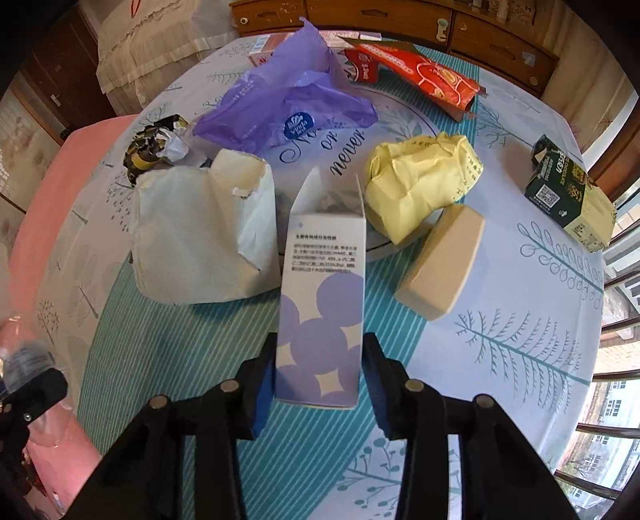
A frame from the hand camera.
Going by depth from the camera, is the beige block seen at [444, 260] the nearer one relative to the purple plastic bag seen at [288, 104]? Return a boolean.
True
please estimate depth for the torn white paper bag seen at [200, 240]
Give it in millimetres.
104 millimetres
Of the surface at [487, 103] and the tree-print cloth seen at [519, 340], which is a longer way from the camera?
The surface at [487, 103]
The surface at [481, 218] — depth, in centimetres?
9.3 centimetres
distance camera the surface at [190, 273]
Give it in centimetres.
10.9 centimetres
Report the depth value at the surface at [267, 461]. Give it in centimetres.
11.2 centimetres
